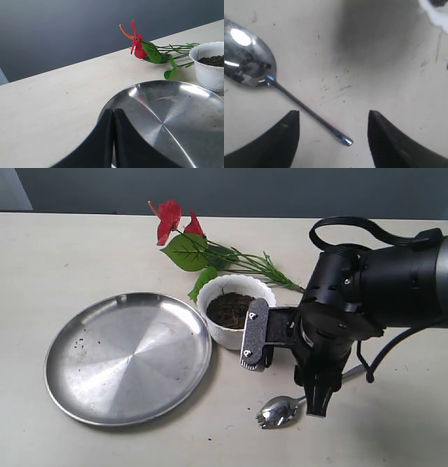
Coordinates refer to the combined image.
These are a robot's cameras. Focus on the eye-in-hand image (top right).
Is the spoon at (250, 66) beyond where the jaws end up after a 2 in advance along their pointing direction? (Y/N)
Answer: N.
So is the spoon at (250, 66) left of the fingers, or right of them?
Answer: Left.
